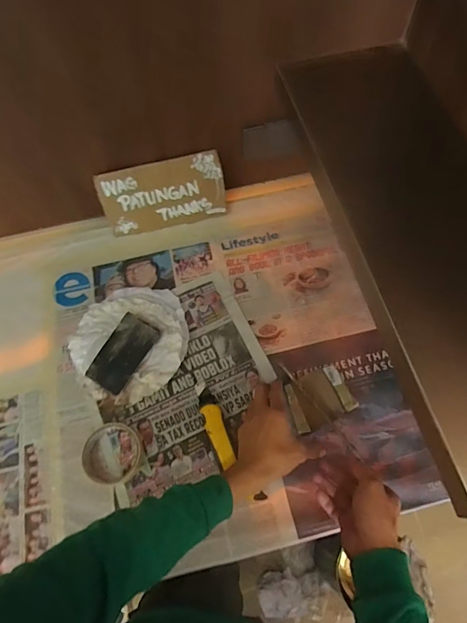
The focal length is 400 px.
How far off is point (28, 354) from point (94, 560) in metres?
0.405

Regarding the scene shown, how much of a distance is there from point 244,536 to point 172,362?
0.864 ft

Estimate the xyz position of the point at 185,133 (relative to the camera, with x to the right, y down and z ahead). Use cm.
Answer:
(-8.0, -29.6, 66.9)

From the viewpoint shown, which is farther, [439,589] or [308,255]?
[439,589]

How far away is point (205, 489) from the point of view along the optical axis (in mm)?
436

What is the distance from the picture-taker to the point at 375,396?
2.010ft

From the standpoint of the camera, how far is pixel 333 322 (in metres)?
0.669

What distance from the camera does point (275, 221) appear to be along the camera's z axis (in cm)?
75.3

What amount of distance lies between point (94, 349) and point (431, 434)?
49.0 centimetres

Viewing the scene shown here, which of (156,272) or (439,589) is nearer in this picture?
(156,272)

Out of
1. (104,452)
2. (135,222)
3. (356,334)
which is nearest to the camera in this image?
(104,452)

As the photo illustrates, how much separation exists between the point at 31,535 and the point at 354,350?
0.539 meters

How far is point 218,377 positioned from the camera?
63.3cm

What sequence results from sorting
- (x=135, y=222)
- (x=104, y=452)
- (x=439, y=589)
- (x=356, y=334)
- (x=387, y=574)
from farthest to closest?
(x=439, y=589) → (x=135, y=222) → (x=356, y=334) → (x=104, y=452) → (x=387, y=574)

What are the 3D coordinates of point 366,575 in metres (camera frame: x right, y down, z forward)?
(0.133, 0.264, 0.401)

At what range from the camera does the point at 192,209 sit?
748 millimetres

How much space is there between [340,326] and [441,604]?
3.482 feet

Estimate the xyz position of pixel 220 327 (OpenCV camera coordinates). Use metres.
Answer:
(-0.021, 0.027, 0.669)

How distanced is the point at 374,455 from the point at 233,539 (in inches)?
8.95

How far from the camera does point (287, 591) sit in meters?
0.847

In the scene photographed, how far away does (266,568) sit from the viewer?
3.032ft

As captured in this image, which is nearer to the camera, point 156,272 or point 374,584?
point 374,584

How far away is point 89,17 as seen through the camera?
525 millimetres
